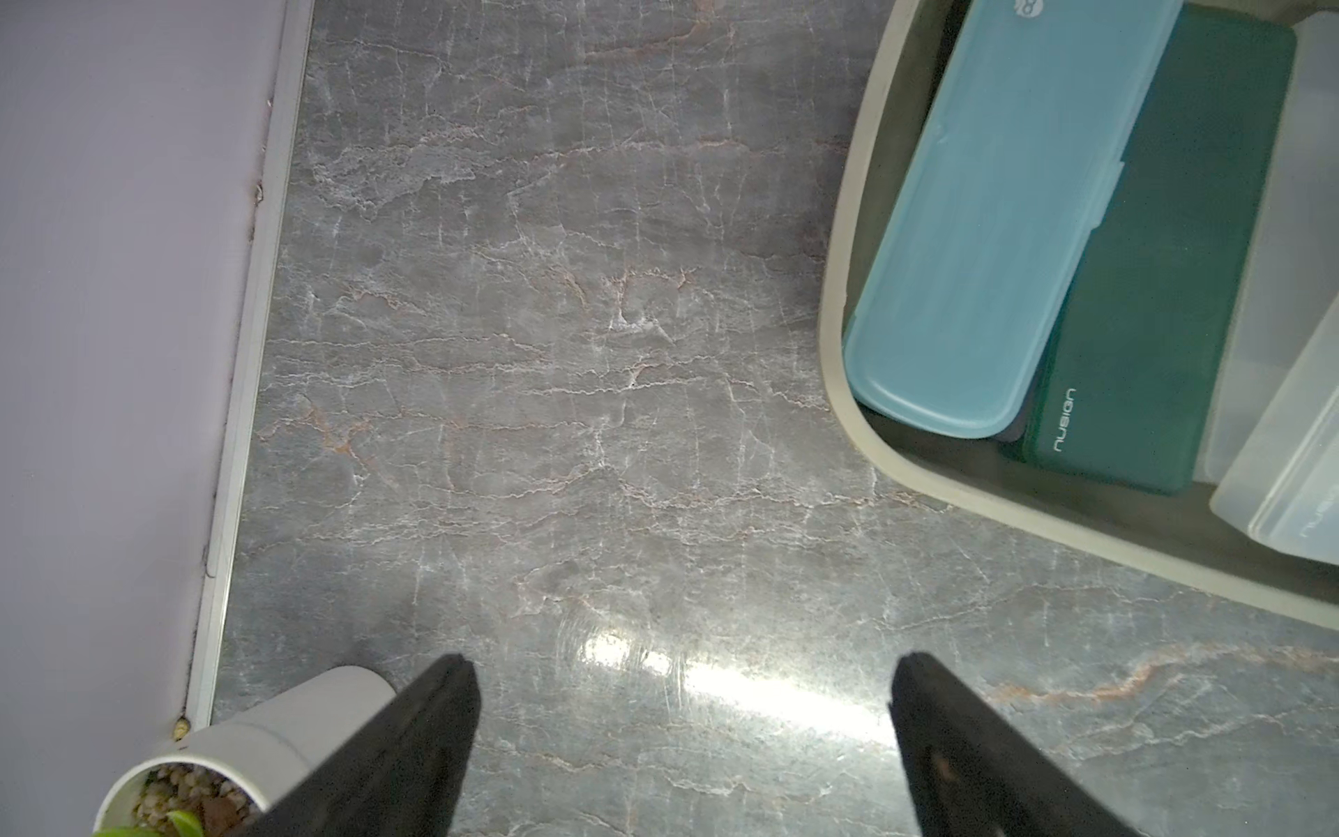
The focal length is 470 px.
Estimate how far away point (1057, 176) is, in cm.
19.0
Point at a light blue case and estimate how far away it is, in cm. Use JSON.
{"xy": [1015, 164], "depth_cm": 19.2}
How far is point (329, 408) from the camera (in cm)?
27.7
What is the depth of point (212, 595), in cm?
30.0
